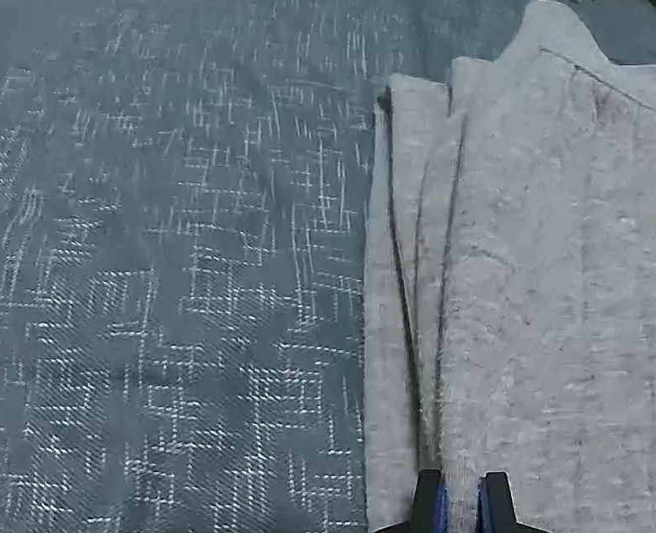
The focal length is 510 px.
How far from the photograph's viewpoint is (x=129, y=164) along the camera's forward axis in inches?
7.13

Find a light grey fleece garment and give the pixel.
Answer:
[624, 299]

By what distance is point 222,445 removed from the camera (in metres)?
0.13

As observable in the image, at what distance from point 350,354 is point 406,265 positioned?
0.03 m

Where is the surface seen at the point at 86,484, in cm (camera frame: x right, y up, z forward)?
(-6.7, -5.2, 11.4)

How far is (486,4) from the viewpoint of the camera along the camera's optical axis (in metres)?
0.38

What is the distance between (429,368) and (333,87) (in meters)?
0.16

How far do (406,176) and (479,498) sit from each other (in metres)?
0.12

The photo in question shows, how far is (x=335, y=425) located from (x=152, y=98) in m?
0.16

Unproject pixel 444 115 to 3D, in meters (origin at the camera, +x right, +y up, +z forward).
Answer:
(0.046, 0.064, 0.201)

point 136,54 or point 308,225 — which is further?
point 136,54

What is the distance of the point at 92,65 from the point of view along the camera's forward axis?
215 millimetres

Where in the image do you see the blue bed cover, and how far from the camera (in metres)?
(66, 248), 0.154 metres

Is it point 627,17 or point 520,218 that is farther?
point 627,17

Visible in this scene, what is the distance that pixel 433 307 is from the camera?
141mm

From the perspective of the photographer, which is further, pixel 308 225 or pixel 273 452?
pixel 308 225

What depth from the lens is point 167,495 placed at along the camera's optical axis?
119mm

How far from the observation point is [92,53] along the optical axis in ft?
0.73

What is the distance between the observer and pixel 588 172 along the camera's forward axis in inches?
6.89
